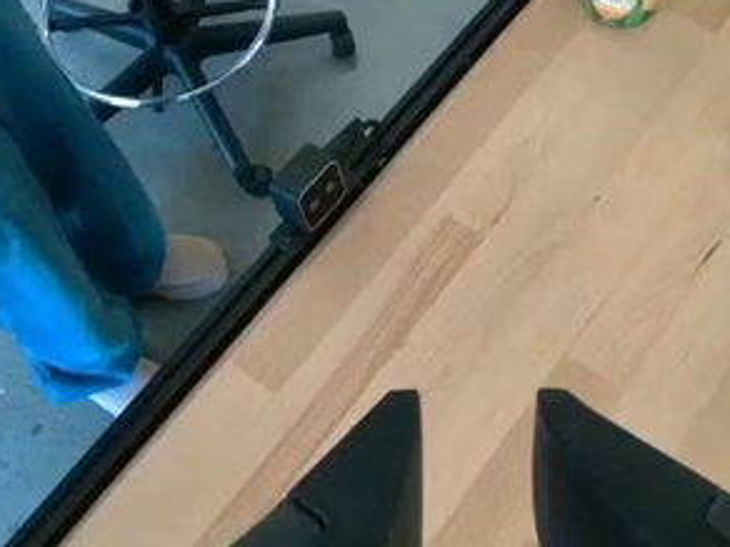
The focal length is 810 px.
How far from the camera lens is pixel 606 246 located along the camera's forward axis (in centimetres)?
57.5

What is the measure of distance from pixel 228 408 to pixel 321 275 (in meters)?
0.116

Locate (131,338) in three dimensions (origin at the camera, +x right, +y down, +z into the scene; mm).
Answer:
(-358, 100, 1251)

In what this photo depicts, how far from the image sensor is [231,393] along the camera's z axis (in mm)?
560

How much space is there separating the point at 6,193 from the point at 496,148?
553mm

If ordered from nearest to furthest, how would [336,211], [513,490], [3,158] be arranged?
[513,490]
[336,211]
[3,158]

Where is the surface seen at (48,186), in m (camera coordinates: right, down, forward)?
(-0.415, -0.115, 1.076)

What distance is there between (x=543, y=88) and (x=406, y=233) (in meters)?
0.170

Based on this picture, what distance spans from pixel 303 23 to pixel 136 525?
1273 millimetres

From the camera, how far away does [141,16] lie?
62.82 inches

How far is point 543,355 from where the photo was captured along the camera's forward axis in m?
0.544

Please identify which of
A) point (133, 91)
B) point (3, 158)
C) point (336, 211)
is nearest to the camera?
point (336, 211)

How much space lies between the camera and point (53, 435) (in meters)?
1.380

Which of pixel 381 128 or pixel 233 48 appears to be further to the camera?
pixel 233 48

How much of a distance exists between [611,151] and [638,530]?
0.574m

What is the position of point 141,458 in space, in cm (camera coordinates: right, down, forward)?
(-15.1, 12.5, 54.7)

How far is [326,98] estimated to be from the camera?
1636mm

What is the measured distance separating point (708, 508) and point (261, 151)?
1573 mm

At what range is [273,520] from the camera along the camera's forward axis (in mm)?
67

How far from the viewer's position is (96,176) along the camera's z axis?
1.122 meters

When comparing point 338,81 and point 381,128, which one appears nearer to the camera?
point 381,128

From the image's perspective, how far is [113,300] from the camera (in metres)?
1.222

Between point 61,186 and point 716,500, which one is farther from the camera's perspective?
point 61,186
